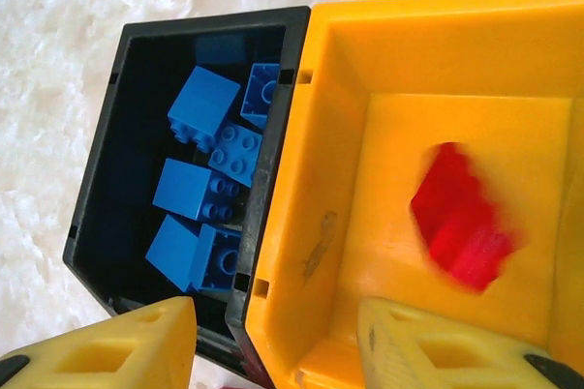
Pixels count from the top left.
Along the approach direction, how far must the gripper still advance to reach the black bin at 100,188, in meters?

Counting only the direction the gripper points, the black bin at 100,188 is ahead of the jaw tips by 0.120m.

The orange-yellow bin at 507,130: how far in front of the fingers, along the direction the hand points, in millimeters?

Looking down the gripper's axis, the fingertips are behind the orange-yellow bin at 507,130 by 111mm.

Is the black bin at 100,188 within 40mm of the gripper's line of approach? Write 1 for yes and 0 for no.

0

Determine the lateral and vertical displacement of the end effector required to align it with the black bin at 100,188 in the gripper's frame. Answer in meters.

Aligning the claw with the black bin at 100,188 in the tool frame takes 0.098m to the left and 0.028m down.

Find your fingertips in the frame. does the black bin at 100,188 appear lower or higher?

In the frame, the black bin at 100,188 appears higher than the fingertips.

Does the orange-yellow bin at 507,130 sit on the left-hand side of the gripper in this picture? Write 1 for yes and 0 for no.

0

